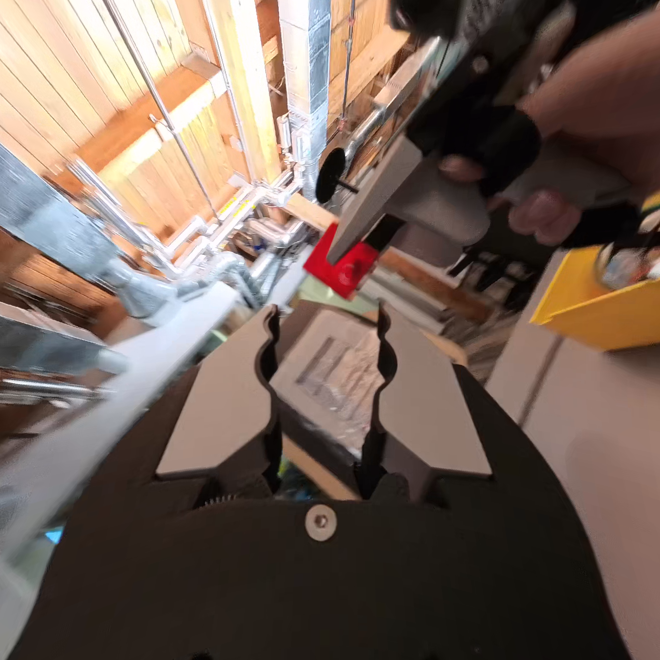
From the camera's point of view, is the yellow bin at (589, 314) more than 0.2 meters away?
Yes.
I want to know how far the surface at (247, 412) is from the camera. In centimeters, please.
The depth is 7.6 centimeters.
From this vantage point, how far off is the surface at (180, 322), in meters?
Somewhere near 2.865 meters.
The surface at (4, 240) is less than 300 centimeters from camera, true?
Yes.
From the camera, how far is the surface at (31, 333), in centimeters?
172.0 centimeters, roughly.
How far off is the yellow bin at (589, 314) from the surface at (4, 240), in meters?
About 2.815 meters, straight-line.
